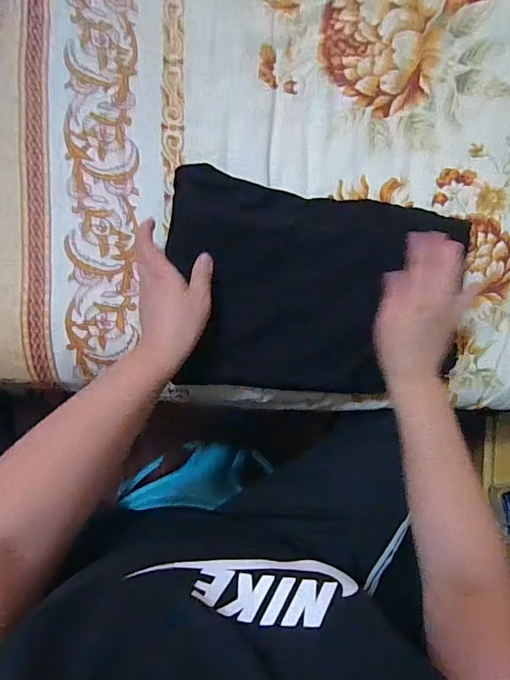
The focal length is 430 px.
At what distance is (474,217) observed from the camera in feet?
1.608

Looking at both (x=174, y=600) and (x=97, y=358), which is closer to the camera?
(x=174, y=600)

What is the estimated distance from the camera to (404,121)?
0.523 m

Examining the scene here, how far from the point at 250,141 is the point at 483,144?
10.89 inches

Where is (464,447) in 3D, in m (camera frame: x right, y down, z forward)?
(0.203, 0.105, 0.370)

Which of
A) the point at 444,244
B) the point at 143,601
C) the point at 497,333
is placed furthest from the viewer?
the point at 497,333

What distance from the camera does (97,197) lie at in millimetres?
529

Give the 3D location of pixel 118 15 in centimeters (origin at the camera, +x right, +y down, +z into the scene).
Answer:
(-13.1, -34.6, 55.1)

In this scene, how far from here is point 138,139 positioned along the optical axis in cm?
53.7

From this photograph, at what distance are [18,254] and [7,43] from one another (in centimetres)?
22.3

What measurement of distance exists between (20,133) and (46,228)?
0.101 meters

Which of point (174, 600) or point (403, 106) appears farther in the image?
point (403, 106)

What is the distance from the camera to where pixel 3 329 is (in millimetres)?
536

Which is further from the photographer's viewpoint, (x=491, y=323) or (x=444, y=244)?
(x=491, y=323)

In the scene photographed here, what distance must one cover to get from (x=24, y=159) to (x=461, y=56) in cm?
51.3

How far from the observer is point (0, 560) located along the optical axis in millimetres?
315

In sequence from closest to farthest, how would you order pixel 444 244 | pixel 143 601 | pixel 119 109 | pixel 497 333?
pixel 143 601, pixel 444 244, pixel 497 333, pixel 119 109

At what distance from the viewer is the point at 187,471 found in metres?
0.707

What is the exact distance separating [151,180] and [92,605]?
42.5 cm

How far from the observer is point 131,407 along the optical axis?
1.334ft

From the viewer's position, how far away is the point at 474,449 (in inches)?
26.07

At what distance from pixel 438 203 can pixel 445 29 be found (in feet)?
0.692

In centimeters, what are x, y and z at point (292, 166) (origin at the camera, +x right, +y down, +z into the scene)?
(5.8, -19.6, 53.2)
